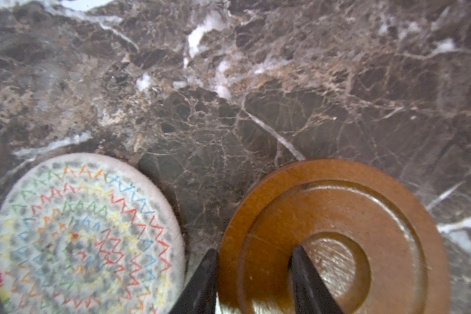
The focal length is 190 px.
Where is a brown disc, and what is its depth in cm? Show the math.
Position in the image: (331, 206)
Endpoints: (223, 239), (441, 239)
Apparent span = 441 − 223 = 218 px
Physical span ≈ 10.0 cm
Depth = focal length × physical span ÷ apparent span = 190 × 10.0 ÷ 218 = 8.7 cm
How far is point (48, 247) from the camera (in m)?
0.101
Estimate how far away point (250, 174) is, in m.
0.102
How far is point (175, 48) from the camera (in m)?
0.104
